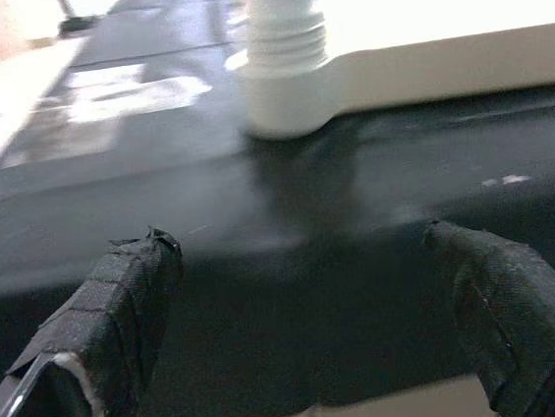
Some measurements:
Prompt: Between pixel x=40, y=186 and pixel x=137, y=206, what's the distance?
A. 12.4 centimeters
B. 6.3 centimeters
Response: B. 6.3 centimeters

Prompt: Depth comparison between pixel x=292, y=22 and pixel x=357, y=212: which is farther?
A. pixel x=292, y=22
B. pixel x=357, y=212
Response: A. pixel x=292, y=22

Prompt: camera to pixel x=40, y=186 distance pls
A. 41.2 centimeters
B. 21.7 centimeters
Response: B. 21.7 centimeters

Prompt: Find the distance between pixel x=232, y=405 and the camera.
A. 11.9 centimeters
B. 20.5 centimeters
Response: B. 20.5 centimeters

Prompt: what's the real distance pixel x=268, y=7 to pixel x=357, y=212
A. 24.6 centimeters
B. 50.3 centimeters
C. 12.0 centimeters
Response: C. 12.0 centimeters

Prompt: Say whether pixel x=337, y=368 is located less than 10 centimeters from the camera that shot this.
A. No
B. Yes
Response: A. No

